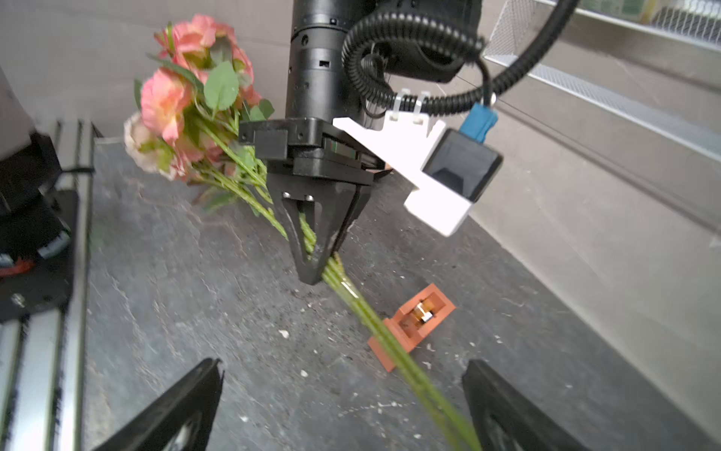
Q: From where the camera is, is the surface at (464, 312) the more distant one compared to the surface at (394, 233)? (Y/N)
A: N.
